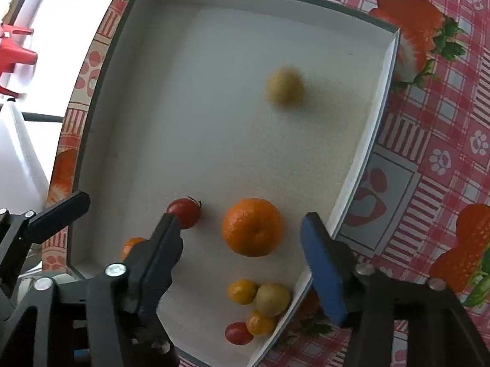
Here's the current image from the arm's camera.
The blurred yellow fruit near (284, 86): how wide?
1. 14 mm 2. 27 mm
2
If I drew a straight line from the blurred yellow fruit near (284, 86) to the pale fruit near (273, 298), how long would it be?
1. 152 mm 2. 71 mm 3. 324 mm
1
